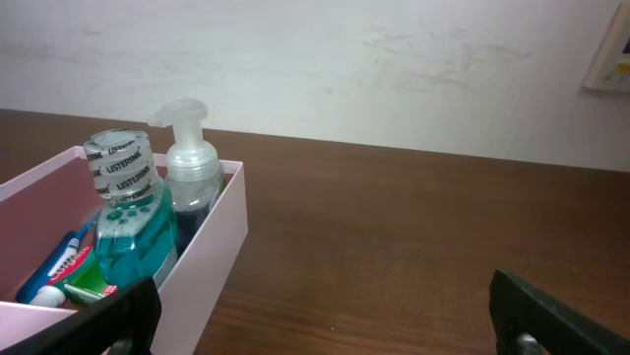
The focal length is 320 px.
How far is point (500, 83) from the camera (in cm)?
53.2
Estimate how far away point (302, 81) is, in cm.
57.7
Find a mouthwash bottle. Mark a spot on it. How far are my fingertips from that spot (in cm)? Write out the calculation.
Where the fingertips would meet: at (311, 293), depth: about 9.5 cm
Mouthwash bottle: at (136, 226), depth: about 17.2 cm
Forward = object depth - fingertip depth = 17.2 - 9.5 = 7.7 cm
Right of the fingertips: about -9.5 cm
Down from the fingertips: about -0.8 cm
Straight-line distance = sqrt(forward^2 + right^2 + down^2) = sqrt(7.7^2 + (-9.5)^2 + (-0.8)^2) = 12.3 cm
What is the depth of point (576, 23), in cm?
47.4
